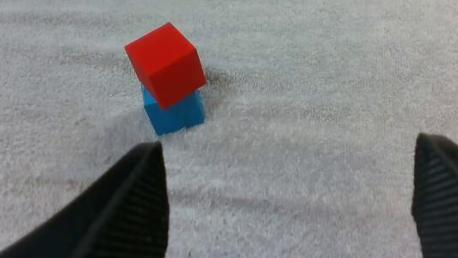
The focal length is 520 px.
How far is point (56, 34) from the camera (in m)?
0.515
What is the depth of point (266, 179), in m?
0.375
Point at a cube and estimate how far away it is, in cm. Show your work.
Pixel: (164, 59)
Endpoints: (150, 33), (185, 96)
Size in the image = √((185 − 150)² + (96 − 33)²) = 72 px
Real size ≈ 5.3 cm
Distance = focal length × real size / size in the image = 520 × 5.3 / 72 = 38.3 cm
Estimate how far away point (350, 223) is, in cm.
34.3
